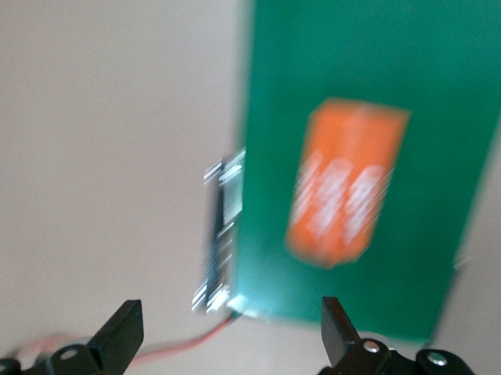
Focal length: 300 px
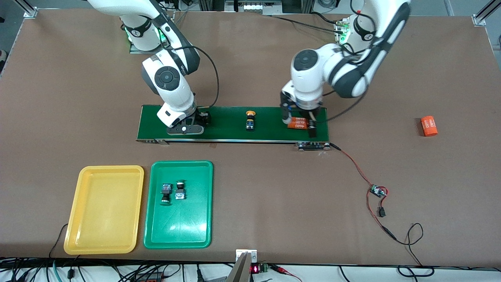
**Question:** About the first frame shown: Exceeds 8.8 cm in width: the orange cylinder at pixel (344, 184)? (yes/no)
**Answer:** No

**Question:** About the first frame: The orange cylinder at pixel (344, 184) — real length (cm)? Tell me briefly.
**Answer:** Approximately 11.2 cm.

